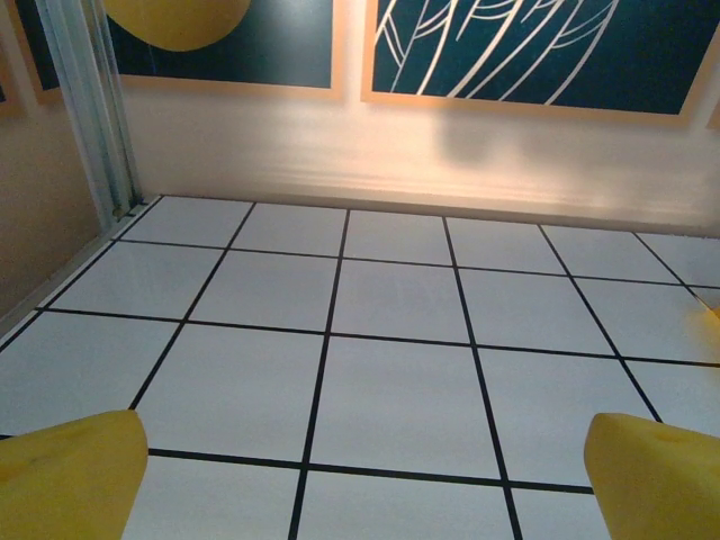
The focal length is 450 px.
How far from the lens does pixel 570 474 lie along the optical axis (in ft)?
0.74

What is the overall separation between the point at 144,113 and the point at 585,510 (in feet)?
1.64

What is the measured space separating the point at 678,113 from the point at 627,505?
0.48 m

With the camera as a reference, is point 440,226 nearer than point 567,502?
No

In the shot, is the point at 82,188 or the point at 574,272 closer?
the point at 574,272

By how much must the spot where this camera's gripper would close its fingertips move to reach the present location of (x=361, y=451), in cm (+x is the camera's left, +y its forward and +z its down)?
(0.0, 13.6, 5.8)

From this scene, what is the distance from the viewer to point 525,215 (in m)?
0.49

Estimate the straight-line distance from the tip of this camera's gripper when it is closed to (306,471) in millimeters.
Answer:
143

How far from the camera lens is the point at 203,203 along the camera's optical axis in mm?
466

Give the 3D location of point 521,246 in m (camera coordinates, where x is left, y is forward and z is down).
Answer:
(-0.156, 0.423, -0.025)

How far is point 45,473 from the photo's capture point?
66 mm

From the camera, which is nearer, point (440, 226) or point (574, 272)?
point (574, 272)

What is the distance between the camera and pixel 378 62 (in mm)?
426

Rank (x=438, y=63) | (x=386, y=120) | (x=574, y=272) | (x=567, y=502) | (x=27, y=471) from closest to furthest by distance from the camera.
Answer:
1. (x=27, y=471)
2. (x=567, y=502)
3. (x=574, y=272)
4. (x=438, y=63)
5. (x=386, y=120)

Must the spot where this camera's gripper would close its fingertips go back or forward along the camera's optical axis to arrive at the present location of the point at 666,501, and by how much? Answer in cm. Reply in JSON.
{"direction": "back", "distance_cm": 2.2}

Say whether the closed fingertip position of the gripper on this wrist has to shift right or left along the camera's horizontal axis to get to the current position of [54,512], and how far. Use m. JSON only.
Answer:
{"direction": "left", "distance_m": 0.048}

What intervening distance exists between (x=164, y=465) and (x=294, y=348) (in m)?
0.10

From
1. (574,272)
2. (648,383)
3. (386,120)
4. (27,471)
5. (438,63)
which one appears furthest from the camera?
(386,120)

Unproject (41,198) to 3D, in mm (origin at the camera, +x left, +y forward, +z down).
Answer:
(279, 388, -65)

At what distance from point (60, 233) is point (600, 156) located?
535 mm

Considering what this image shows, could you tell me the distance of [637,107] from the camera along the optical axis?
431 millimetres

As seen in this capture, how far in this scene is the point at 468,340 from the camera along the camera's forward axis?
30.8 centimetres

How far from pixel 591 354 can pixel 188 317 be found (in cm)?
28.0

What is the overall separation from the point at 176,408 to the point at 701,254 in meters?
0.48

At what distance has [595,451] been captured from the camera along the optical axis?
0.299ft

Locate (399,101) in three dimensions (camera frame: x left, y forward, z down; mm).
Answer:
(-42, 442, -170)

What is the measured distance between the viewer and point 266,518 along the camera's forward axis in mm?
198
